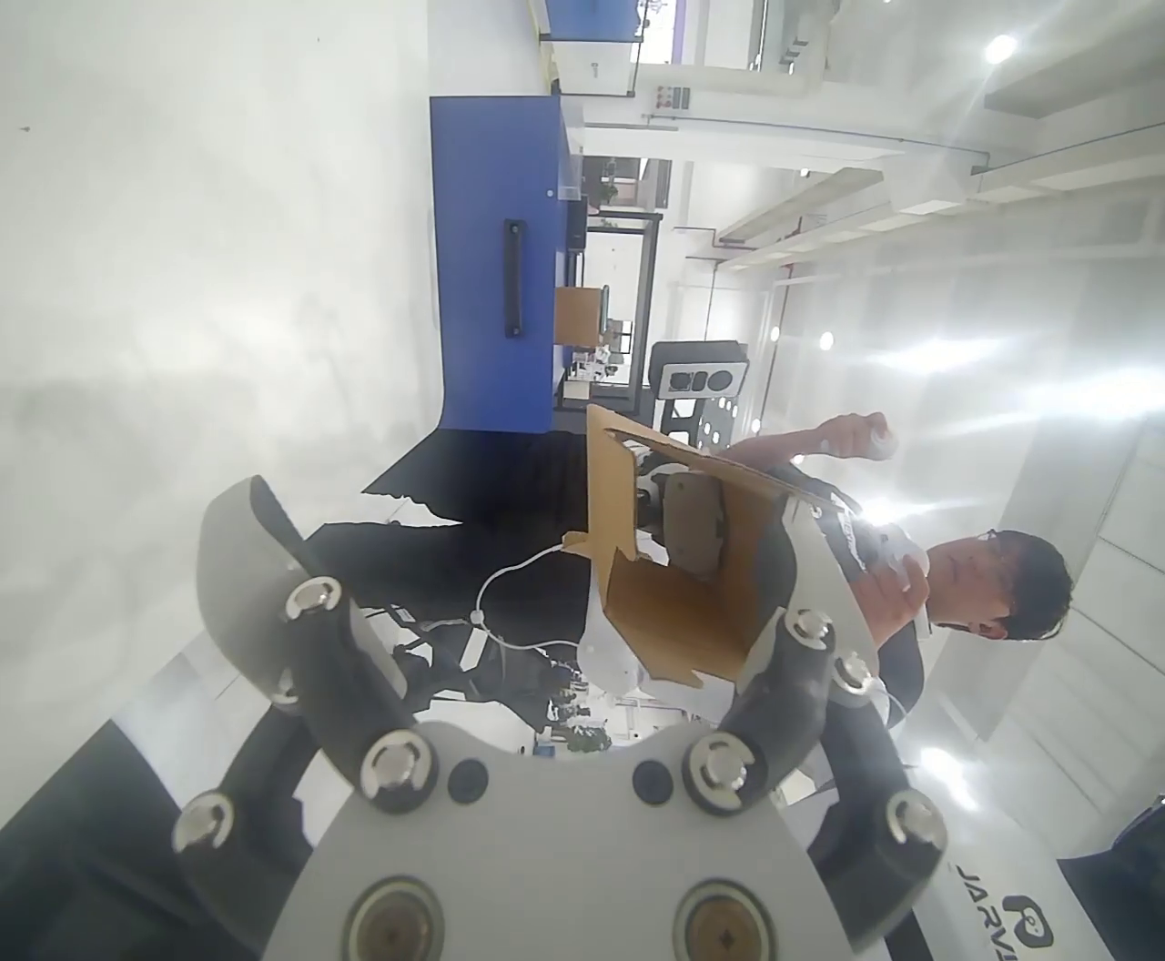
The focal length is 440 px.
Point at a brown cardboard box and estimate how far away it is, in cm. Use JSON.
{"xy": [576, 305], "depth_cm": 64.1}
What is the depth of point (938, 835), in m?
0.058
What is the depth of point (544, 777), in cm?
6.0
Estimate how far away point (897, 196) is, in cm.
484.9
